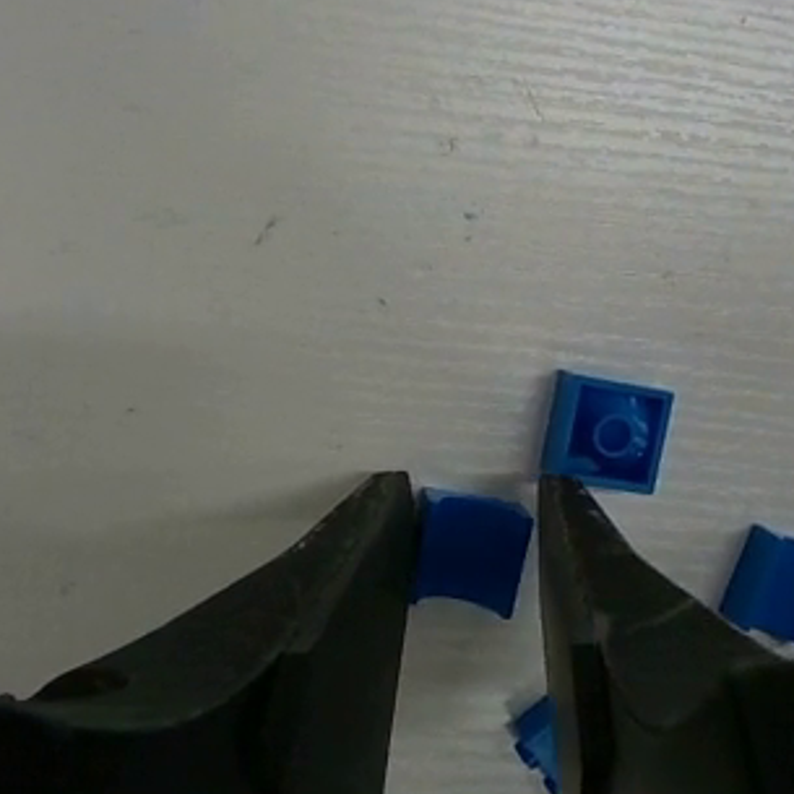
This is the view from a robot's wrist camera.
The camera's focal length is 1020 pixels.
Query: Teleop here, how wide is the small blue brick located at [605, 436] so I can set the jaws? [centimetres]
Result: 1.8
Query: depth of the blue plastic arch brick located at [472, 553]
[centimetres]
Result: 15.3
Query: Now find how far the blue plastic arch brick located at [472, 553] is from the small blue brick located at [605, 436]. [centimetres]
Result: 2.7
